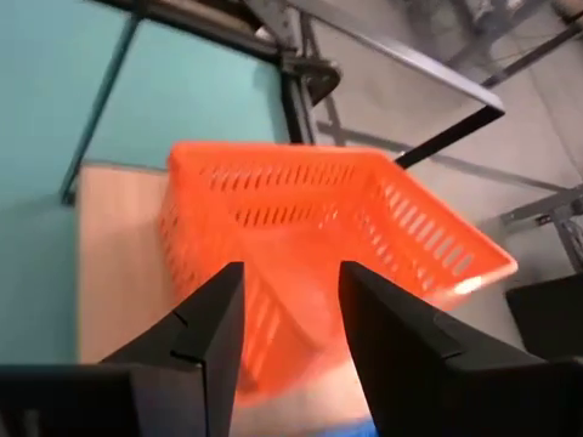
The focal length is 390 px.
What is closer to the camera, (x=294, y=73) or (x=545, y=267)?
(x=294, y=73)

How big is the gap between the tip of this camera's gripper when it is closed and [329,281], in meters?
0.144

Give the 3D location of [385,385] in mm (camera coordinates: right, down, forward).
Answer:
(19, 33, 81)

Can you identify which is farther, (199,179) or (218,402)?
(199,179)

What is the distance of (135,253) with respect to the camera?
0.193m

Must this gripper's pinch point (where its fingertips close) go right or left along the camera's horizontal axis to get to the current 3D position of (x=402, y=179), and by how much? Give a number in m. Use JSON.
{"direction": "right", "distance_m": 0.062}

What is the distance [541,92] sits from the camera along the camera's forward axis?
10.996ft

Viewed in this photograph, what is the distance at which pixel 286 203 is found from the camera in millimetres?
233

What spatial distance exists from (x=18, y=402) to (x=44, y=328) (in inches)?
7.56

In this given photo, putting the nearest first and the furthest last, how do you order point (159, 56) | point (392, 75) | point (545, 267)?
point (159, 56), point (392, 75), point (545, 267)

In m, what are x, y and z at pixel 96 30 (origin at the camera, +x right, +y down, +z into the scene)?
(-0.136, -0.131, 0.267)

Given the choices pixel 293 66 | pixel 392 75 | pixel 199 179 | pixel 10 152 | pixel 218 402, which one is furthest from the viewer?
pixel 392 75

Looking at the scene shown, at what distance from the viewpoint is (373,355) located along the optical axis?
8.6cm

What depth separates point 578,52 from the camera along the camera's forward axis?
3569 millimetres

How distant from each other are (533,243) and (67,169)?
2.991 m

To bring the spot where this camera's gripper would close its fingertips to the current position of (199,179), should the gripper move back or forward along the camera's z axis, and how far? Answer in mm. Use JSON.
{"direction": "forward", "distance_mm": 55}

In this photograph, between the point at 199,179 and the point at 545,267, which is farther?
the point at 545,267

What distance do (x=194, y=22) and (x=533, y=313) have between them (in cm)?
233.7

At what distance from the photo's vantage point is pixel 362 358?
91mm

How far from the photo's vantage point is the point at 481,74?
2892 millimetres

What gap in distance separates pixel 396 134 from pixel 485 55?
116.0 centimetres

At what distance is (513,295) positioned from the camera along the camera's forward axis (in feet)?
7.222

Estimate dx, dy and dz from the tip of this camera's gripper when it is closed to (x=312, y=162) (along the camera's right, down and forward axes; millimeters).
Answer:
(8, -49, 112)

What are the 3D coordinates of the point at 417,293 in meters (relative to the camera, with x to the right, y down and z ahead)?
(0.071, 0.043, 0.231)

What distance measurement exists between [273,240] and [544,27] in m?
3.187

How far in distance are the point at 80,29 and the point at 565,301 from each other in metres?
2.365

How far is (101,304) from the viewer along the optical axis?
0.577ft
